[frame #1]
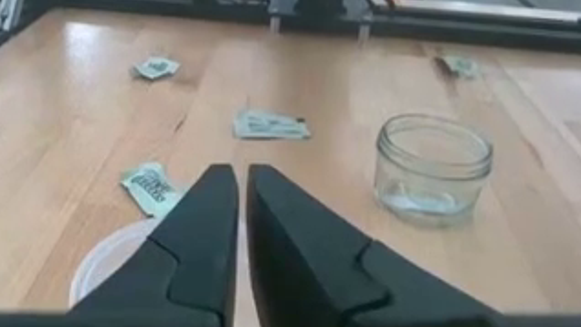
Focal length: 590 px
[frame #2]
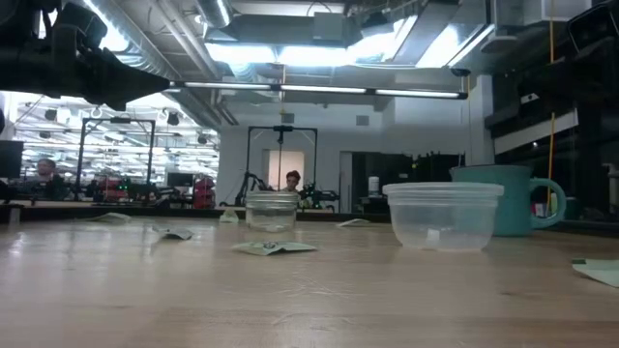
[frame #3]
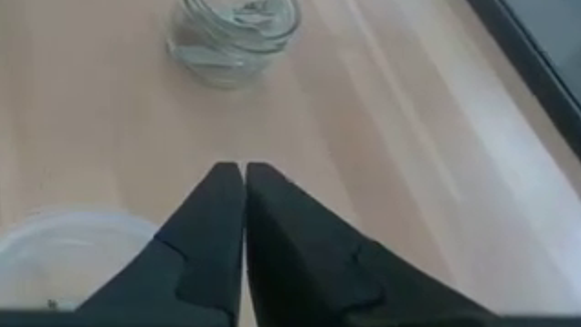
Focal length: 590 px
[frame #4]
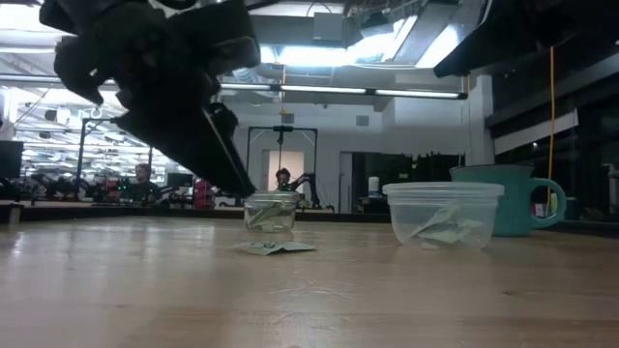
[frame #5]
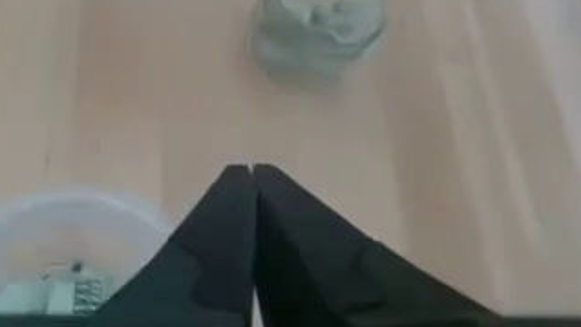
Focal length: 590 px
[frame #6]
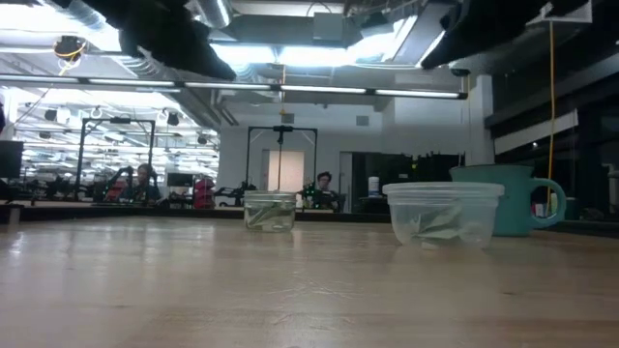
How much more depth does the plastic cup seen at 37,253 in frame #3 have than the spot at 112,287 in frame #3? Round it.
14 cm.
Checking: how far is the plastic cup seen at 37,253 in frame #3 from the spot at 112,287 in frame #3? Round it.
15 cm.
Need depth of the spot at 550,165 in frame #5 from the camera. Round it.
42 cm.
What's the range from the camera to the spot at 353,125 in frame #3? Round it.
40 cm.
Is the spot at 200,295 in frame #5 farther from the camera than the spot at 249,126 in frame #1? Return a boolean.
False
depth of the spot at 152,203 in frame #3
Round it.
29 cm.
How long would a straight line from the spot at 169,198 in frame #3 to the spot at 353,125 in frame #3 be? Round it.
15 cm.
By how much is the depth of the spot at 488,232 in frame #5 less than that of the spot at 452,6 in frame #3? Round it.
18 cm.
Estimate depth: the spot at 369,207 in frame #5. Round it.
35 cm.
